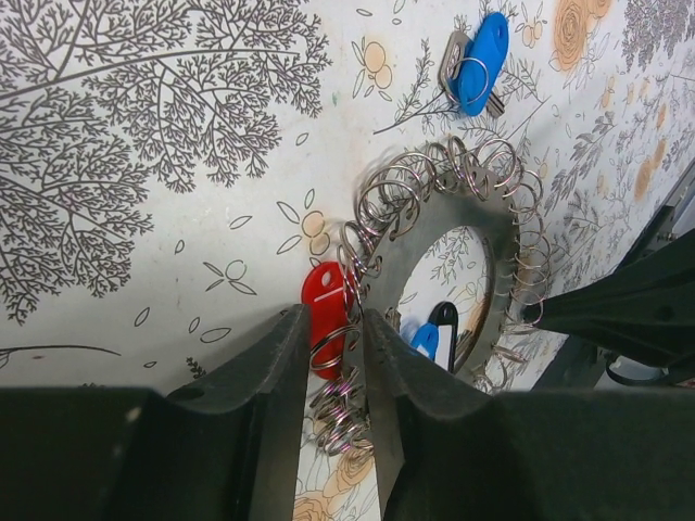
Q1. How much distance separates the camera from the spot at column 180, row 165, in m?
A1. 0.112 meters.

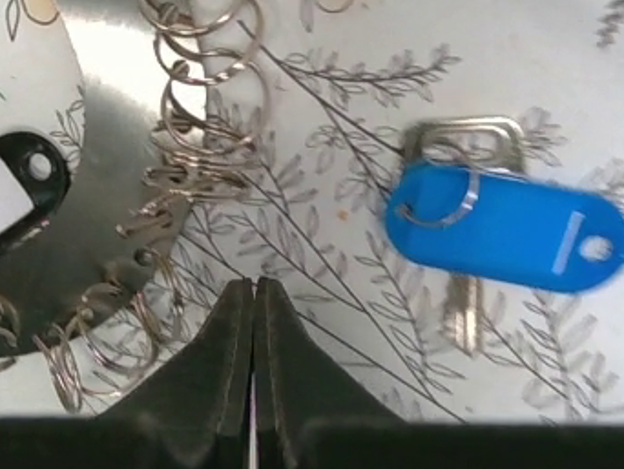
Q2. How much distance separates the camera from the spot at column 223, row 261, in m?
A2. 0.164 meters.

